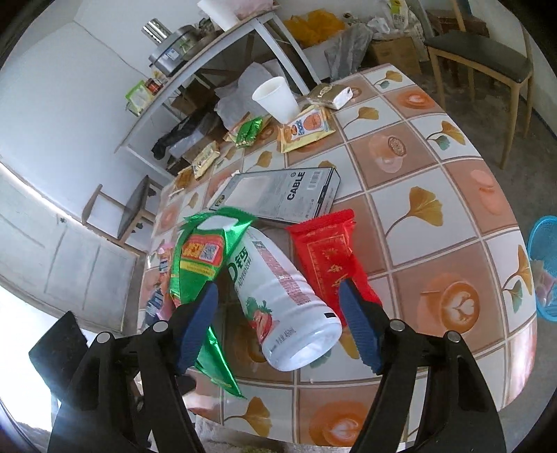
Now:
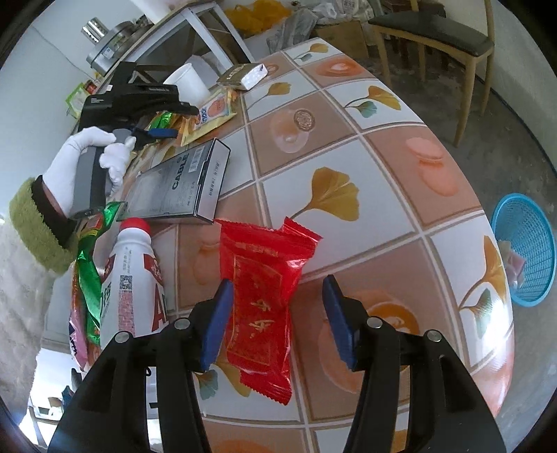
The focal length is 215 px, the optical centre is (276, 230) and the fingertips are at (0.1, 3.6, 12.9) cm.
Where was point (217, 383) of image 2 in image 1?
[331, 351]
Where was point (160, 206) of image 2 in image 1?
[273, 211]
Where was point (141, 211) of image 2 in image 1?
[250, 209]
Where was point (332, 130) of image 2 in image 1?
[420, 158]
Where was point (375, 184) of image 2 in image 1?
[451, 202]
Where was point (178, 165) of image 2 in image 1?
[293, 179]
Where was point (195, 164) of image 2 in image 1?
[314, 185]
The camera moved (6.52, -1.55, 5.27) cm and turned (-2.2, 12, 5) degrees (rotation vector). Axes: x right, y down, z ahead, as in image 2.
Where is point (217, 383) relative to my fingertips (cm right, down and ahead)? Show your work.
In image 1: (331, 351)
Lens distortion: too large to triangulate
Estimated depth ≈ 12.6 cm
Right of the camera ≈ -4.4 cm
Down from the camera ≈ 11.4 cm
Offset = (right, down, depth) - fingertips = (-4.4, 11.4, 12.6) - (0.1, 3.6, 12.9) = (-4.5, 7.8, -0.3) cm
Between the fingers? no
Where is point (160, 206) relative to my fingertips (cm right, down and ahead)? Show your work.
In image 1: (273, 211)
Lens distortion: too large to triangulate
Estimated depth ≈ 19.7 cm
Right of the camera ≈ -11.9 cm
Down from the camera ≈ -2.5 cm
Offset = (right, down, depth) - fingertips = (-11.9, -2.5, 19.7) - (0.1, 3.6, 12.9) = (-12.0, -6.1, 6.8) cm
Between the fingers? no
